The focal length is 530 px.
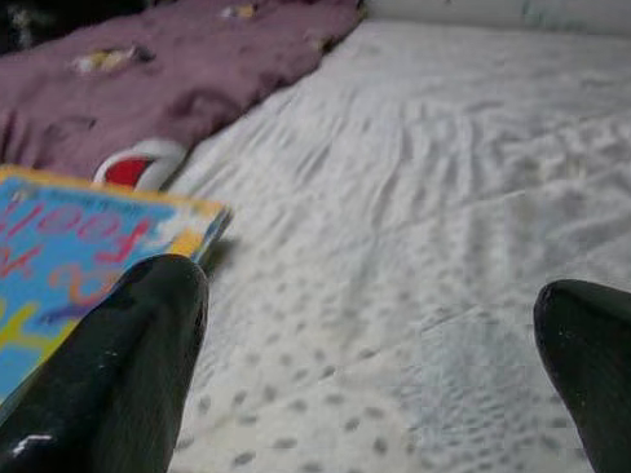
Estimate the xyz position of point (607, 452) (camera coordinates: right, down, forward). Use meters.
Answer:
(0.043, 0.032, 0.075)

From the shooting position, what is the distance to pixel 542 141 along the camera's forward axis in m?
0.567

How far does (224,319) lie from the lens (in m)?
0.296

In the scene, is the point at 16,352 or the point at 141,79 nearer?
the point at 16,352

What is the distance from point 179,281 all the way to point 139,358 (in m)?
0.023

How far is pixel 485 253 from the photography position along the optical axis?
0.359 meters

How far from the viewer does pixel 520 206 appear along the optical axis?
16.84 inches

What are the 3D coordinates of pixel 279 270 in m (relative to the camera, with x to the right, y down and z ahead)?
(-0.023, 0.022, 0.341)

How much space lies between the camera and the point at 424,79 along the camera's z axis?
2.640 ft

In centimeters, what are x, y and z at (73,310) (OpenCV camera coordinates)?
(-12.1, 3.8, 27.0)

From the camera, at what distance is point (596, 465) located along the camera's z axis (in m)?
0.078

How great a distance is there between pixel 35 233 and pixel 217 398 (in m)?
0.165

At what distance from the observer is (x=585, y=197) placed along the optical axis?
0.445 m

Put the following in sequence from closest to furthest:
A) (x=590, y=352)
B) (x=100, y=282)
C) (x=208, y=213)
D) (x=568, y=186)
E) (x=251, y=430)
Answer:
(x=590, y=352) → (x=251, y=430) → (x=100, y=282) → (x=208, y=213) → (x=568, y=186)

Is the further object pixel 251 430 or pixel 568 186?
pixel 568 186

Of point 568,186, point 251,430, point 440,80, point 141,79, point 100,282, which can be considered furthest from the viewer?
point 440,80

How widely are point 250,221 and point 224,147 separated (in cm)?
16.1

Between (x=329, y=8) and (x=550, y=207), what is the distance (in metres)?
0.955

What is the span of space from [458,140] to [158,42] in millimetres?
550

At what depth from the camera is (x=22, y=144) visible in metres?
0.401

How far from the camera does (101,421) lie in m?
0.058

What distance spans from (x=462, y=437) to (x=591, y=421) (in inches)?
6.06

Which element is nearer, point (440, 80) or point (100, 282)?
point (100, 282)
